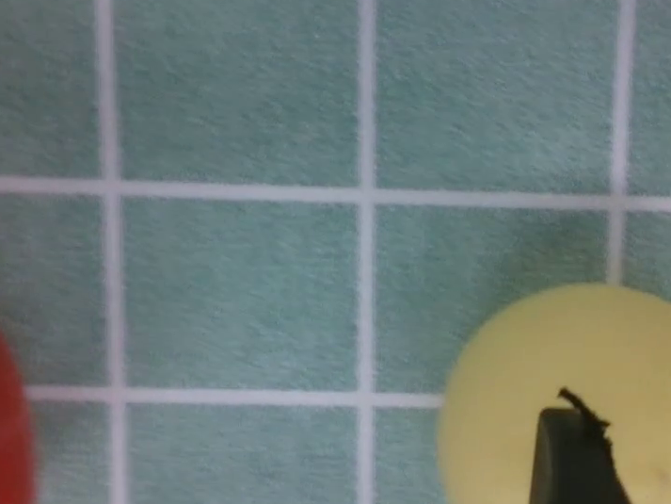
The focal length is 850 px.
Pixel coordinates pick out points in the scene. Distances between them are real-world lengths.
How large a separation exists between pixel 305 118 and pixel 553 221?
0.05 meters

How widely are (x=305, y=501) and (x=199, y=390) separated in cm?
3.0

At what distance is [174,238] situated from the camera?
0.534 ft

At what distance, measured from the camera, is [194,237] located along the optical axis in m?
0.16

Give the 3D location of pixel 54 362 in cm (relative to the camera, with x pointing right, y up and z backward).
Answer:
(-5.3, -2.1, -16.5)

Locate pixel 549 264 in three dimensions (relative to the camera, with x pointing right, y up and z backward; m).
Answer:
(0.041, -0.002, -0.162)

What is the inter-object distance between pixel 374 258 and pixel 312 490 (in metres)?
0.05

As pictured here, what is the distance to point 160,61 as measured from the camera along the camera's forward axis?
0.524 feet

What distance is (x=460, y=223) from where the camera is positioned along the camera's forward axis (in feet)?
0.53

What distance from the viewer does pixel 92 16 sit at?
0.16 m

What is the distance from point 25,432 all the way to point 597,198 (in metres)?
0.11

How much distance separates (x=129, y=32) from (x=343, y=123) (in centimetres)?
4.2

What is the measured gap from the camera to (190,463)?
6.56 inches

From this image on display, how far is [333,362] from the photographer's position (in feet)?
0.54

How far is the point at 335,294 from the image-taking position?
0.16 m

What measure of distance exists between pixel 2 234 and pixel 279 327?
0.178 feet

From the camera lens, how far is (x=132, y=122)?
161 millimetres

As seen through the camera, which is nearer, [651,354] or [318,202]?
[651,354]

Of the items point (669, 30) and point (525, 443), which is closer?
point (525, 443)

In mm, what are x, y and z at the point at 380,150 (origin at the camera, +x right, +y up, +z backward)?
(9, 19, -160)

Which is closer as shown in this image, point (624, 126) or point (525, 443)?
point (525, 443)
